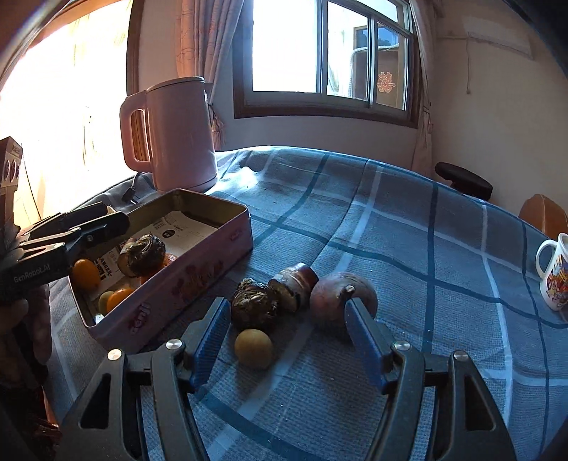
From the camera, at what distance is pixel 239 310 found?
15.1 centimetres

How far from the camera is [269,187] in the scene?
1.213 feet

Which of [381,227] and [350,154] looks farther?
[350,154]

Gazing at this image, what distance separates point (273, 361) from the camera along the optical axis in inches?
5.51

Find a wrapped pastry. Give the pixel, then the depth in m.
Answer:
(253,306), 0.147 m

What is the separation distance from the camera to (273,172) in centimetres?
38.7

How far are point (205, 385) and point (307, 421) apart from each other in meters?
0.073

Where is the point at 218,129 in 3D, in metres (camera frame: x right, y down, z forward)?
(-0.327, -0.545, 0.901)

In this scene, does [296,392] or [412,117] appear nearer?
[296,392]

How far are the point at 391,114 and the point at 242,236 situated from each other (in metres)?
2.008

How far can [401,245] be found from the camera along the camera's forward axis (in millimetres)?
249

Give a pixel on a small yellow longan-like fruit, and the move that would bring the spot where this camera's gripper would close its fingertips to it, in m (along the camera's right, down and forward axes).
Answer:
(253, 348), offset (-0.023, 0.032, 0.000)

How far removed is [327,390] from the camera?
12.0 centimetres

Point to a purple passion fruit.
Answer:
[343,297]

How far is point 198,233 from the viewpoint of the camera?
26.9 centimetres

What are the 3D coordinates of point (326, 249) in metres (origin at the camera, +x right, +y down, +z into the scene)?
(0.045, 0.006, 0.247)

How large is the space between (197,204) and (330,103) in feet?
4.550

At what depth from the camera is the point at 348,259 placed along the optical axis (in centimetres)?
23.4

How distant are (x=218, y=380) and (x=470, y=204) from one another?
41.1 centimetres

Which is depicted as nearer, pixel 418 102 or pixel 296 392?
pixel 296 392
